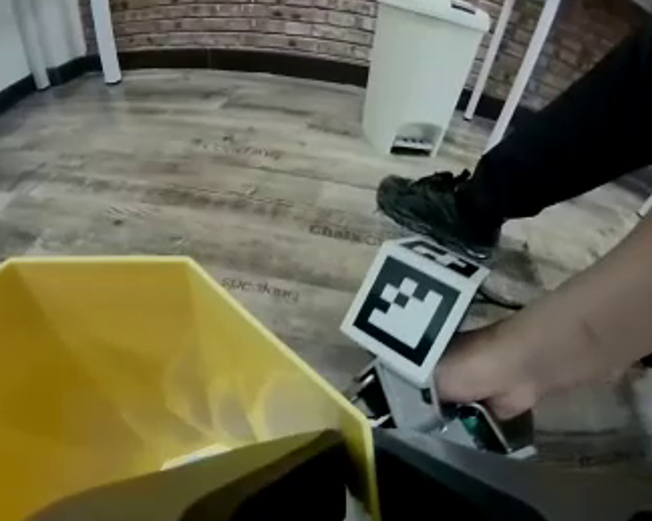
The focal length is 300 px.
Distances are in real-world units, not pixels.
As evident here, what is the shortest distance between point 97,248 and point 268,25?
1.133 m

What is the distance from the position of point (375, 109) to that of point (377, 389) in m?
0.793

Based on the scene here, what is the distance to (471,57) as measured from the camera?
60.7cm

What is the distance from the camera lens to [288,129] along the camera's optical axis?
84.6 centimetres

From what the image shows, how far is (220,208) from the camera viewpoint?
58.2 cm

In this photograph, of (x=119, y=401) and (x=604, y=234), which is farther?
(x=604, y=234)

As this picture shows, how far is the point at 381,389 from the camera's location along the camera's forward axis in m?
0.189

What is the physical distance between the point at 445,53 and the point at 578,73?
0.920 meters

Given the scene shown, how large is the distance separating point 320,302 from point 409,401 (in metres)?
0.297

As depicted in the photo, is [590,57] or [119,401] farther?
[590,57]

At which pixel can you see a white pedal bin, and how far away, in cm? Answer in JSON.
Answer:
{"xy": [425, 67], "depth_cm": 61.8}

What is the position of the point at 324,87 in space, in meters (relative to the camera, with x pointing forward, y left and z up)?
(1.148, 0.012, 0.699)

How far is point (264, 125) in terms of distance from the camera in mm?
852

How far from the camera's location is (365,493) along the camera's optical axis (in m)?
0.086

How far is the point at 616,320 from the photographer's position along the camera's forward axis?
126 mm

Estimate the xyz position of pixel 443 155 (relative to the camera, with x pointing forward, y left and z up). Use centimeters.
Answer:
(84.6, -34.6, 31.8)

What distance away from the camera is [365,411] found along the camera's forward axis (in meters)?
0.195

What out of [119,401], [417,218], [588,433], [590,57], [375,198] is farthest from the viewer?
[590,57]
